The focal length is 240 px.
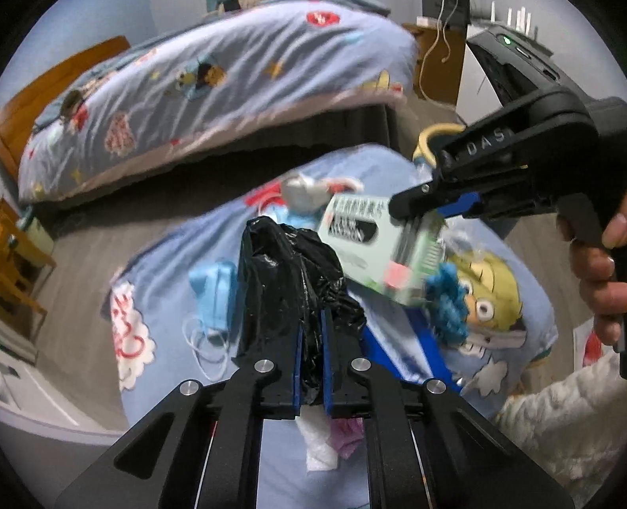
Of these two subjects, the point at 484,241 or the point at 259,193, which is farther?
the point at 259,193

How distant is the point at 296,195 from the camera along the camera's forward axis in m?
0.262

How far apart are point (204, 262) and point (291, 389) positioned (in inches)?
10.16

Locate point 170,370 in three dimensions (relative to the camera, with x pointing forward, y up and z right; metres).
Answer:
(0.209, -0.125, -0.155)

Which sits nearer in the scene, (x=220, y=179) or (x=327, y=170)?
(x=327, y=170)

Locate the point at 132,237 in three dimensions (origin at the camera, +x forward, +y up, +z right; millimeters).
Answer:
(670, 61, -626)

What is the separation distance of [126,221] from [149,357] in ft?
2.531

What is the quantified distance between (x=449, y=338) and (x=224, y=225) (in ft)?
0.977

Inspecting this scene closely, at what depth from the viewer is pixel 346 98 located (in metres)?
0.372

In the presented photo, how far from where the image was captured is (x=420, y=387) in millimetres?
67

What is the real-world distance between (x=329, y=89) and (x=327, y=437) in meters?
0.499

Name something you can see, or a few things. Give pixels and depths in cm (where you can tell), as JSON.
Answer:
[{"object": "bed", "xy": [218, 76], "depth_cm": 42.8}, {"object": "black bag", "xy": [289, 274]}]

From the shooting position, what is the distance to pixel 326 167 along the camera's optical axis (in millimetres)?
371

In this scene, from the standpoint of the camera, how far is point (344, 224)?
0.210 m

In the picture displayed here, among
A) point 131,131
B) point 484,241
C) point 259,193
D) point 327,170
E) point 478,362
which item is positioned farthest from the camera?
point 131,131

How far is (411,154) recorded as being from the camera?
789 millimetres

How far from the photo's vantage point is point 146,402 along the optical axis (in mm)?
183

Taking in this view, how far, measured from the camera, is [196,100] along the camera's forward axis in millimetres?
462
